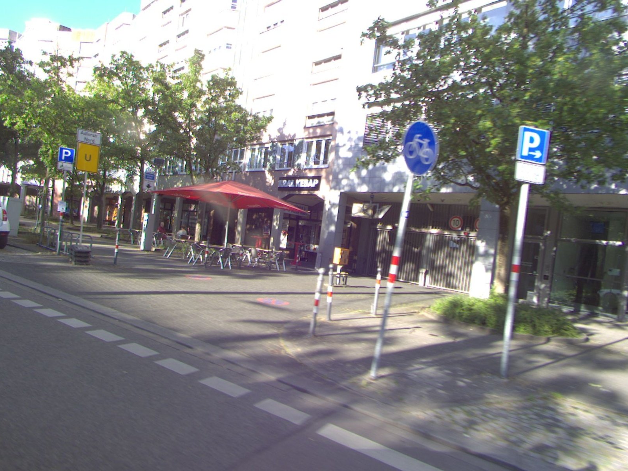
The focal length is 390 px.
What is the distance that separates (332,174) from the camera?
733 inches

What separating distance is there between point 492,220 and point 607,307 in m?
7.44

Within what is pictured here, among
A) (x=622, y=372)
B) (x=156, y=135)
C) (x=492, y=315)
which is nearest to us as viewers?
(x=622, y=372)

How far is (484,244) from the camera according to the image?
1359 cm

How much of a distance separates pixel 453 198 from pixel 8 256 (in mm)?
15016

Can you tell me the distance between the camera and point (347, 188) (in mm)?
17713

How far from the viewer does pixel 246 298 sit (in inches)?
347

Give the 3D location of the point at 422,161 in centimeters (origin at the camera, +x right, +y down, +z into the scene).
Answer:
(123, -81, 447)

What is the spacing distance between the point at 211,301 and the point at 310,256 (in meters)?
15.2

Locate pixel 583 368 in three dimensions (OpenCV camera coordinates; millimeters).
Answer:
(4220, 2010, 6165)

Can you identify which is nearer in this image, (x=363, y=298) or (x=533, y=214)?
(x=363, y=298)

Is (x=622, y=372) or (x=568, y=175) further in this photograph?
(x=568, y=175)

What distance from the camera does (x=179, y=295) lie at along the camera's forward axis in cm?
807

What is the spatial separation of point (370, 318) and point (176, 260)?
934 cm

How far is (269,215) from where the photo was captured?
2515 centimetres

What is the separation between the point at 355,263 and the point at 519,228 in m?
7.81

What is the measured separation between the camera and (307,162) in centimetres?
2029

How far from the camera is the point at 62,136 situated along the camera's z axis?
43.7 ft

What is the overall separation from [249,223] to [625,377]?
2259 centimetres

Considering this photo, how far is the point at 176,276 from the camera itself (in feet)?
34.7

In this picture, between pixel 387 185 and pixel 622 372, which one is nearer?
pixel 622 372

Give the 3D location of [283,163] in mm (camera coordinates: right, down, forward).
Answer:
(-1727, -3908, 21874)

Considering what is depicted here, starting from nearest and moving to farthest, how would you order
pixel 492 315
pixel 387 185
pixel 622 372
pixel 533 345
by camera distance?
1. pixel 622 372
2. pixel 533 345
3. pixel 492 315
4. pixel 387 185
